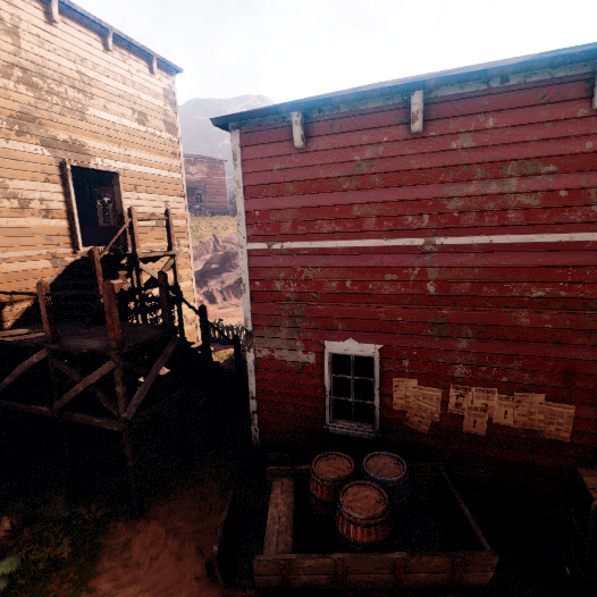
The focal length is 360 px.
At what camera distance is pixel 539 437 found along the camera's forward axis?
213 inches

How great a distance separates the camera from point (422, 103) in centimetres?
505

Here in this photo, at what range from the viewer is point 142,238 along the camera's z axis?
38.8 ft

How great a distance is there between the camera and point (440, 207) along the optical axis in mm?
5313

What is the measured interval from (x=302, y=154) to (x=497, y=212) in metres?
3.04

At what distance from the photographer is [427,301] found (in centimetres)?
564

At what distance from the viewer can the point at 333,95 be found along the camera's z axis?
17.7 ft

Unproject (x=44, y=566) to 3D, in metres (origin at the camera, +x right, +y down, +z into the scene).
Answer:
(-4.12, 4.36, 5.82)

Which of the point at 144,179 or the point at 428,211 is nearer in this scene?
the point at 428,211

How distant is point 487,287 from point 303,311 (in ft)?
9.49

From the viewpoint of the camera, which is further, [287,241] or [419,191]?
[287,241]

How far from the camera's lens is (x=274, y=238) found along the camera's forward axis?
6334 mm

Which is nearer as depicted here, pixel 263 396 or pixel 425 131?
pixel 425 131

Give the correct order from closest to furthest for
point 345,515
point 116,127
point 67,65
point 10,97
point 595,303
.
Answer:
point 345,515 → point 595,303 → point 10,97 → point 67,65 → point 116,127

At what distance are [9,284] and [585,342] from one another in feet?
36.0

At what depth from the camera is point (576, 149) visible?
4645mm

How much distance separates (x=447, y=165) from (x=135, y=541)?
8022 millimetres

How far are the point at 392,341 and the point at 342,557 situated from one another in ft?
10.1

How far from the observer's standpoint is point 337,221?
5.89 meters

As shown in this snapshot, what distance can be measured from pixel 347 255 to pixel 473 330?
7.30 feet

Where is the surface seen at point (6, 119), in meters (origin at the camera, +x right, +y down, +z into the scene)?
(-6.48, -3.97, 8.03)

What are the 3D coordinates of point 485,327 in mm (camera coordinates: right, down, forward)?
(2768, 426, 5410)

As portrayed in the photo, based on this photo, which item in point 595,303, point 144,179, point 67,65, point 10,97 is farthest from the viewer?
point 144,179
